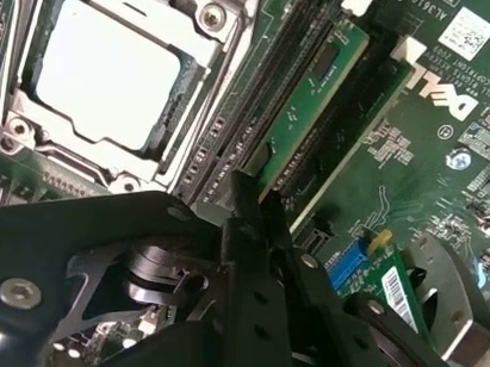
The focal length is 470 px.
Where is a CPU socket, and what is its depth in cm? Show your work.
Location: (124, 55)
Edge pixels: (7, 41), (226, 91)
Size in pixels = √((226 − 7)² + (91 − 41)²) = 225 px
Actual size ≈ 7.8 cm
Depth = focal length × actual size / size in pixels = 470 × 7.8 / 225 = 16.3 cm
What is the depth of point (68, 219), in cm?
9.5
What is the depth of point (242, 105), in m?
0.17
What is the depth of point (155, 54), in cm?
15.6
